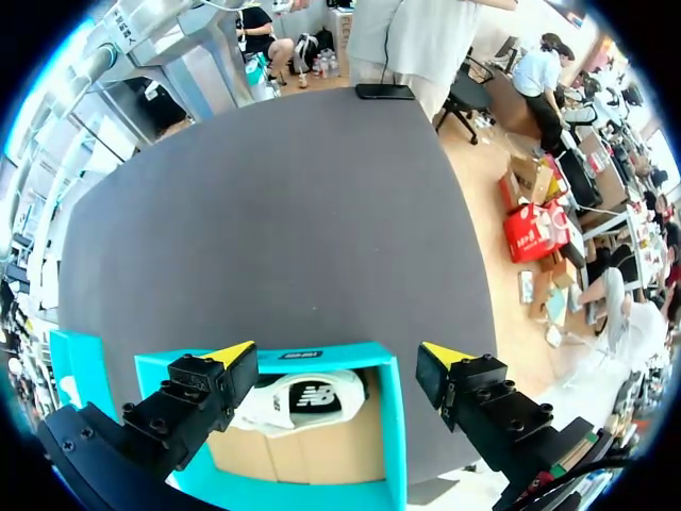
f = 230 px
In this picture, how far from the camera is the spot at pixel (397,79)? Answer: Approximately 49.1 centimeters
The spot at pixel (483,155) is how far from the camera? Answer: Approximately 133.5 centimeters
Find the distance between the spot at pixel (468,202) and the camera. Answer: Approximately 124.1 centimeters
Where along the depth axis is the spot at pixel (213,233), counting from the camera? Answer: Approximately 40.4 centimeters
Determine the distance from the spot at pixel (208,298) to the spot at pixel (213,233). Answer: Approximately 13.1 centimeters
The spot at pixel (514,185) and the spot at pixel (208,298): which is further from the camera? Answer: The spot at pixel (514,185)
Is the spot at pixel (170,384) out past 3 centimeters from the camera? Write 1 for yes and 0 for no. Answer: 1
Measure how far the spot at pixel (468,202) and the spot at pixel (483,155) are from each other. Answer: Approximately 52.6 centimeters
